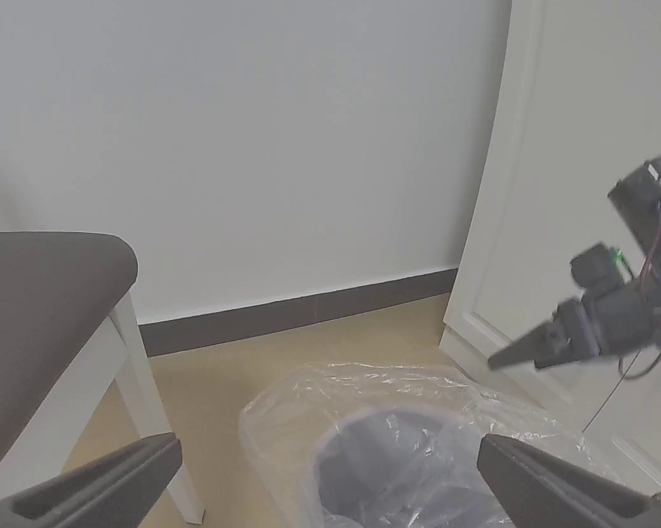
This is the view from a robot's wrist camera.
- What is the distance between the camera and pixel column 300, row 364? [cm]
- Roughly 72.8 centimetres from the viewpoint.
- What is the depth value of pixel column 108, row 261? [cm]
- Roughly 19.1 centimetres from the viewpoint.
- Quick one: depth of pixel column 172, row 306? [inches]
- Estimated at 26.1 inches.
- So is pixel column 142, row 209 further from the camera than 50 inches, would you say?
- No.
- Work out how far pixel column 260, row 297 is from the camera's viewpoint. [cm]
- Estimated at 75.8 centimetres.
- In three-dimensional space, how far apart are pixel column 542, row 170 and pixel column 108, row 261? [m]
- roughly 0.618 metres
